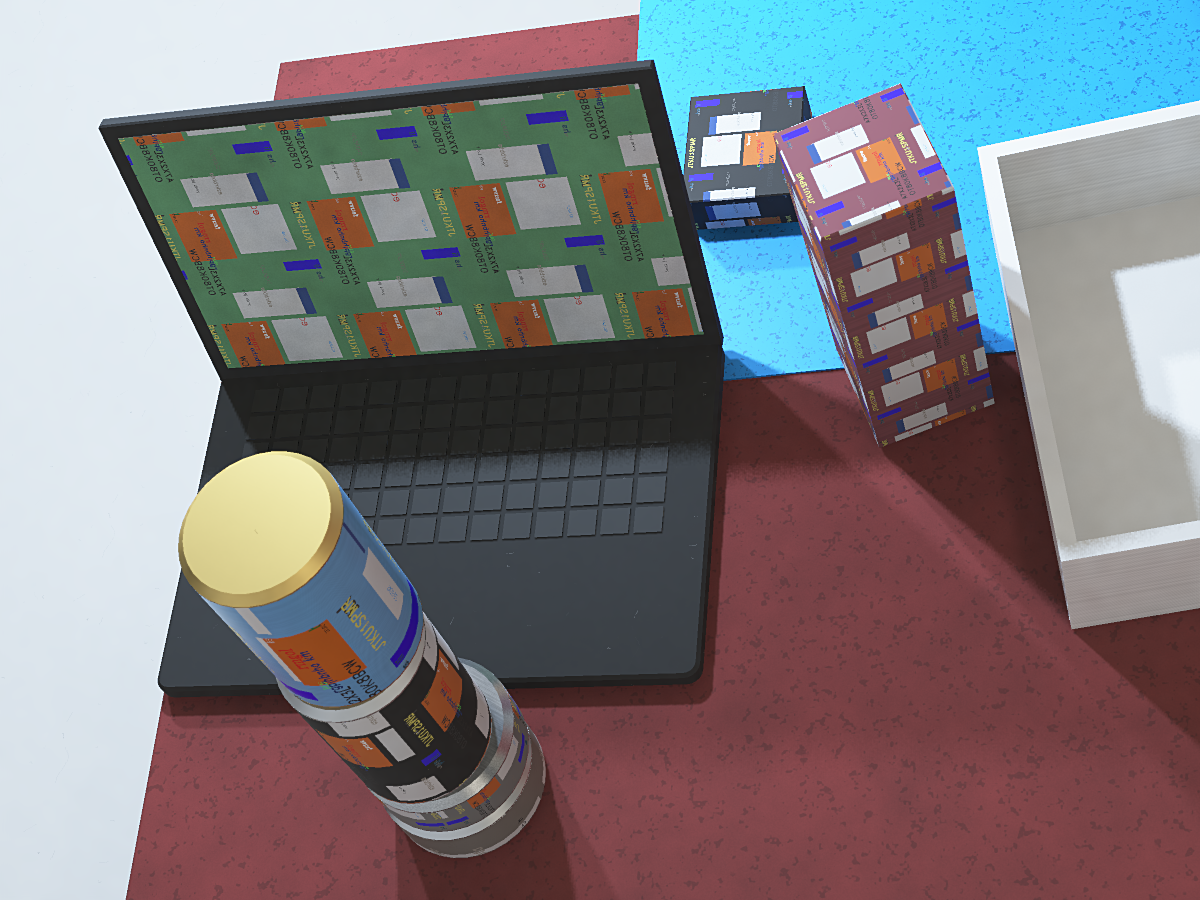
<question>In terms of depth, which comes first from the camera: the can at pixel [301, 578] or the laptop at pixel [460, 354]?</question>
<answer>The can.</answer>
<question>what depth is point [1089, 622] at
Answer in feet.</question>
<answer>3.4 ft.</answer>
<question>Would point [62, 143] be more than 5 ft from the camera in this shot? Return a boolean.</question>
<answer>True</answer>
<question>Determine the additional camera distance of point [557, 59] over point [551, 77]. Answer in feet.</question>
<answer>0.9 ft.</answer>
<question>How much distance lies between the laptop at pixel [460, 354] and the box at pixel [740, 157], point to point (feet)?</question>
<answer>0.7 ft.</answer>
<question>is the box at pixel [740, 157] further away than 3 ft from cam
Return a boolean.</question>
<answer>True</answer>
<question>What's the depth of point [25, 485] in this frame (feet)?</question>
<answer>7.4 ft.</answer>
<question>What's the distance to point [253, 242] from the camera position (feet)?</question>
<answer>3.9 ft.</answer>
